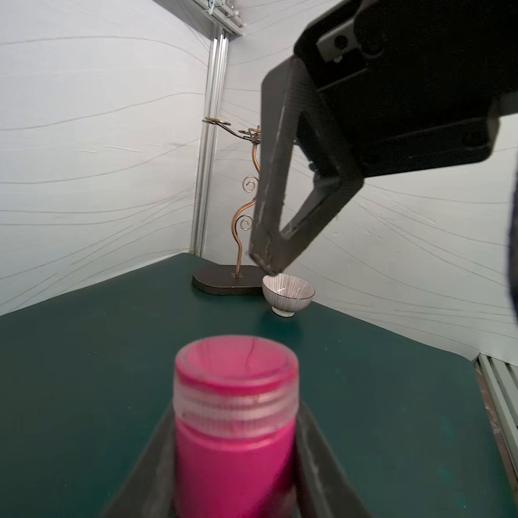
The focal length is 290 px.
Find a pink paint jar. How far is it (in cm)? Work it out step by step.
Position in the image: (237, 374)
Opposite edges: (175, 426), (294, 426)
Apparent span = 294 - 175 = 119 px
Real span ≈ 3.1 cm
Depth = focal length · real span / apparent span = 290 · 3.1 / 119 = 7.6 cm
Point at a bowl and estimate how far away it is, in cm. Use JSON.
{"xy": [292, 286], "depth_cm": 65.3}
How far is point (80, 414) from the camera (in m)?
0.335
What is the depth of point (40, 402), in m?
0.341
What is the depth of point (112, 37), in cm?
51.5
